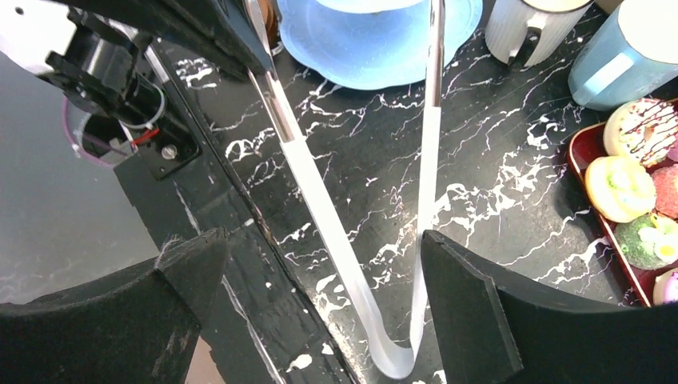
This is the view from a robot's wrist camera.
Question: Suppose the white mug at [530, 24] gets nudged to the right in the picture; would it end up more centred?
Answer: no

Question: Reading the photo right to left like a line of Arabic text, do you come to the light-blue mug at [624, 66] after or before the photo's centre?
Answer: before

